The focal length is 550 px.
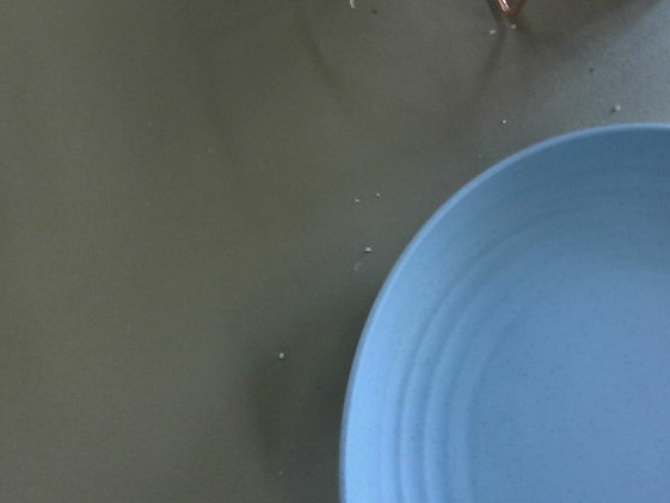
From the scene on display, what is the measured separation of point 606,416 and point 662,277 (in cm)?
5.6

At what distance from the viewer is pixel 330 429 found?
0.617ft

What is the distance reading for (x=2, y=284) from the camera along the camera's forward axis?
19.0 cm

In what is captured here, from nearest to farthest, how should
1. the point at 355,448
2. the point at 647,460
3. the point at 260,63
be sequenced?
the point at 355,448
the point at 647,460
the point at 260,63

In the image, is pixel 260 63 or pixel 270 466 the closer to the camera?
pixel 270 466

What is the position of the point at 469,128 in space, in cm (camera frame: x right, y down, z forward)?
(5.4, -4.9, 22.1)

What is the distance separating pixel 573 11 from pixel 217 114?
15.9 cm

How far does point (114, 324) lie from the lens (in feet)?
0.624

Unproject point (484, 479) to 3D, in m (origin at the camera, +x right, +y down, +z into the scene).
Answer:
(0.049, 0.075, 0.183)

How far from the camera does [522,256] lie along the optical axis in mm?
198

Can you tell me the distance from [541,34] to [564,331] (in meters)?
0.126

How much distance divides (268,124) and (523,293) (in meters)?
0.114

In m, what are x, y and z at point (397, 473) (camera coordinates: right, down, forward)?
(0.019, 0.069, 0.173)

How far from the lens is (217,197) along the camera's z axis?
204 mm

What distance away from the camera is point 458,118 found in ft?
0.725

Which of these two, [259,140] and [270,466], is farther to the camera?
[259,140]

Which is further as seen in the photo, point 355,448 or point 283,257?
point 283,257

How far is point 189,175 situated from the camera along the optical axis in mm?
206

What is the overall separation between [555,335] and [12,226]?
19.6cm

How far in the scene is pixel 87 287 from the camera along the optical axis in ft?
0.632

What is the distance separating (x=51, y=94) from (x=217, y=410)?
133 millimetres

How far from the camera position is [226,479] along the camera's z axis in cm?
18.1

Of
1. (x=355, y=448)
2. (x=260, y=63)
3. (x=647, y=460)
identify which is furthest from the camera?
(x=260, y=63)
